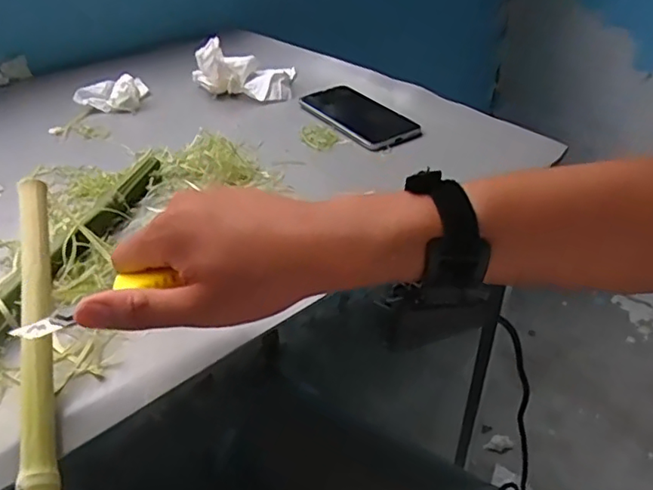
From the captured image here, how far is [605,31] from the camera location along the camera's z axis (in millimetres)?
1356

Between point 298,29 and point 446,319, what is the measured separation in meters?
1.658

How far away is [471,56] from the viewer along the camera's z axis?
167.5 centimetres

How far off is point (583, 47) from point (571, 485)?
103.2cm

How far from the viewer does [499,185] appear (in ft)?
1.049

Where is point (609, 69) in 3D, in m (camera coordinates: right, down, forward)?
(0.710, -0.438, 1.419)

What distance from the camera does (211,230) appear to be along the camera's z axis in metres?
0.301

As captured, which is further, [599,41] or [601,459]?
[599,41]

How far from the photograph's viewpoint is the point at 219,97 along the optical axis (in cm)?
75.4

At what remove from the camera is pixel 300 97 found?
0.726 meters

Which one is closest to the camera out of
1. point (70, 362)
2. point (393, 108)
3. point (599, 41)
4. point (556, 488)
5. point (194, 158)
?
point (70, 362)

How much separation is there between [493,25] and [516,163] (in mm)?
1104

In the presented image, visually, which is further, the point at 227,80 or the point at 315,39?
the point at 315,39

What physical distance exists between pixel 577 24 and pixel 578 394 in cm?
88.4

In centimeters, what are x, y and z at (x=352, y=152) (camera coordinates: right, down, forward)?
(2.9, -10.0, 61.8)

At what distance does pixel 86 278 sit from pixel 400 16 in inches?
59.55

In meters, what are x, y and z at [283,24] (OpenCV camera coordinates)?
(-0.134, -0.690, 1.805)

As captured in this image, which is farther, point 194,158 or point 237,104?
point 237,104

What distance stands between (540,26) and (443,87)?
1.393ft

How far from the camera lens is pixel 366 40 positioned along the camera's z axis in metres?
1.838

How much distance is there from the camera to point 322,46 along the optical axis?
1.892m

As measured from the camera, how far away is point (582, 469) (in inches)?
45.39

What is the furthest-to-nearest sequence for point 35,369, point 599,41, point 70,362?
point 599,41 > point 70,362 > point 35,369
